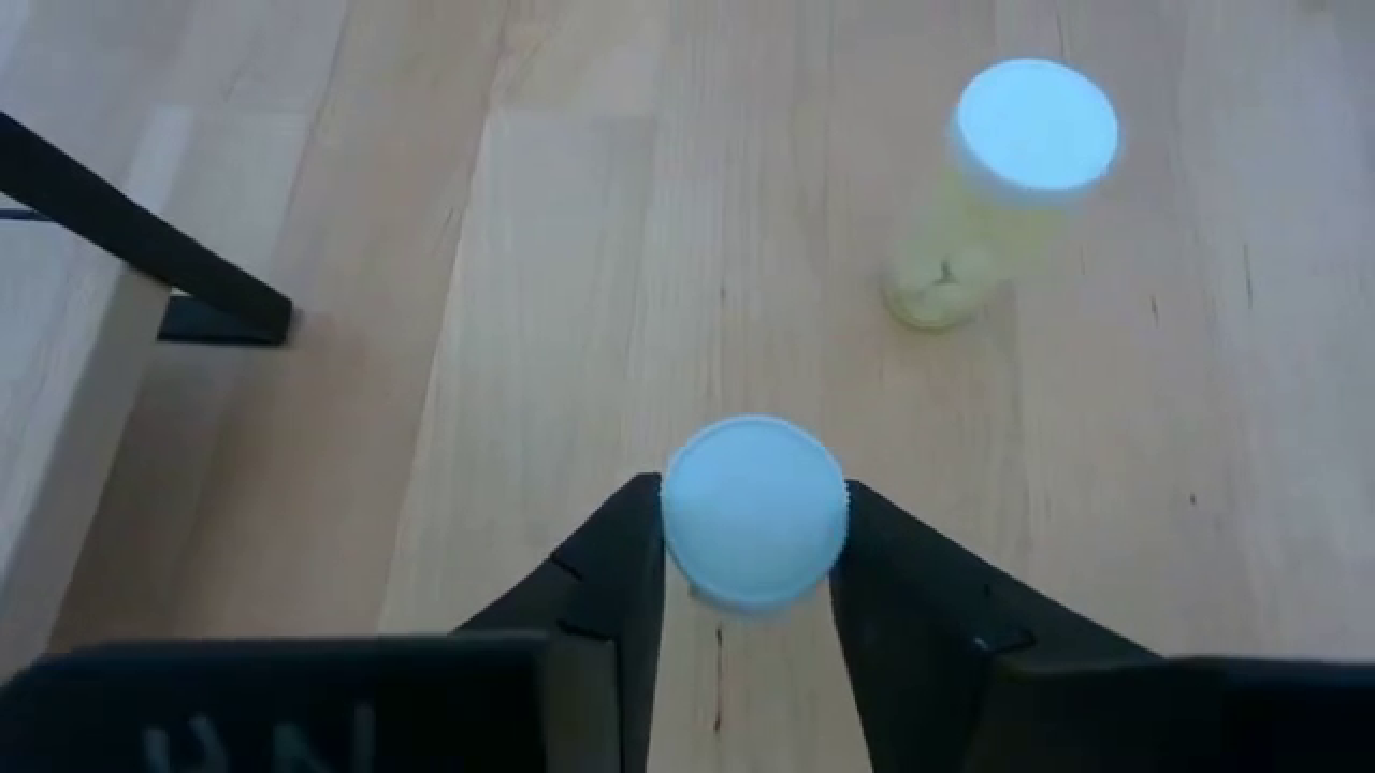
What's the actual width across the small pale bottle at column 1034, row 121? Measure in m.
0.023 m.
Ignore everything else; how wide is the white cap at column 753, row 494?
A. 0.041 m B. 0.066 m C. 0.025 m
C. 0.025 m
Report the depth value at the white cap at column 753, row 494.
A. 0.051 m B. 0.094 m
B. 0.094 m
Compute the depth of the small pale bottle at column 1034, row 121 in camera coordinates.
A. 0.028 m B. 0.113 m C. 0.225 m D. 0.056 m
B. 0.113 m
